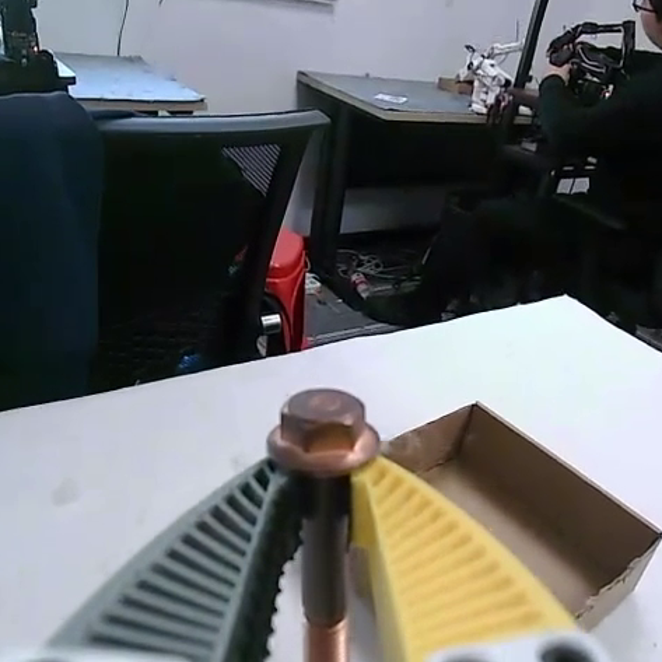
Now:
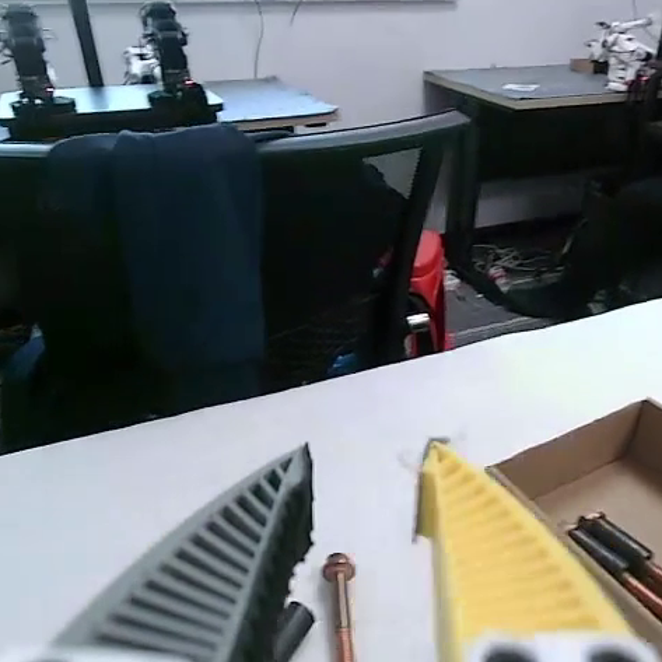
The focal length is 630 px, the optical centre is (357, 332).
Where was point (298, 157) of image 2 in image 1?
[146, 139]
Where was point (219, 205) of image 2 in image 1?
[52, 182]
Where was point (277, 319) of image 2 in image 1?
[120, 311]
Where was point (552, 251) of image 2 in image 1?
[411, 260]
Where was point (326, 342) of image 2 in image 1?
[175, 338]
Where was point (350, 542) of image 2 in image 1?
hidden
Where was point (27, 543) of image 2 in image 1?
out of view
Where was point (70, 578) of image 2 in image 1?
out of view
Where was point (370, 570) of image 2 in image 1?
hidden
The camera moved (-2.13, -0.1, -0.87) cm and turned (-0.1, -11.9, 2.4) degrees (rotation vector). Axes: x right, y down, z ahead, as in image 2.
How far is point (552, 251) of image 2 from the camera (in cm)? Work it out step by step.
Match in image 1: (411, 260)
Lens distortion: small
Corrected for the turn = (411, 260) rotated by (0.1, 11.9, -2.4) degrees = (544, 251)
Parallax in x = 544 - 552 = -8 px, too small to triangulate
Depth by eye: about 250.3 cm
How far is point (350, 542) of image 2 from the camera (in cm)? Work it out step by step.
Match in image 1: hidden, so can't triangulate
Depth by eye: about 43.8 cm
